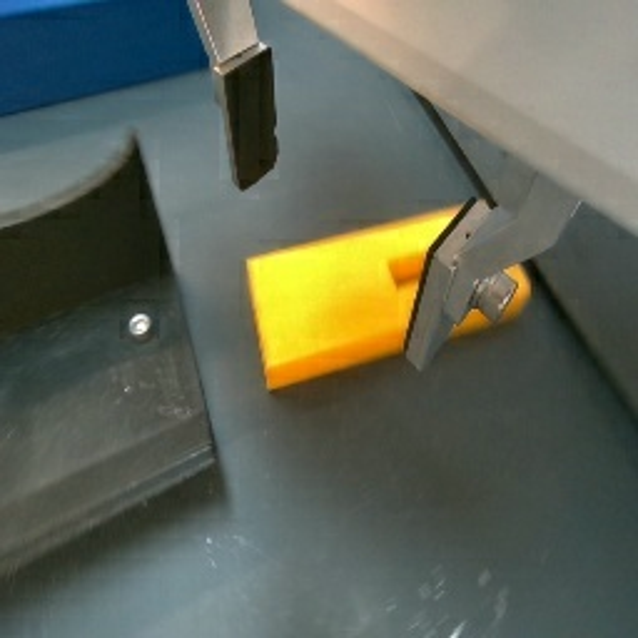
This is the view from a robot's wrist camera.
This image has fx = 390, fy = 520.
Check if the spot at pixel x=218, y=223 is closer to camera than the spot at pixel x=392, y=569. Reply YES or NO.
=> NO
Check if the spot at pixel x=73, y=380 is closer to camera than the spot at pixel x=218, y=140. Reply YES or NO.
=> YES
Check if the spot at pixel x=434, y=83 is closer to camera than the spot at pixel x=467, y=185. Reply YES or NO.
=> YES
What's the camera depth reading for the spot at pixel x=220, y=33? A rough figure will do.
=> 0.14 m
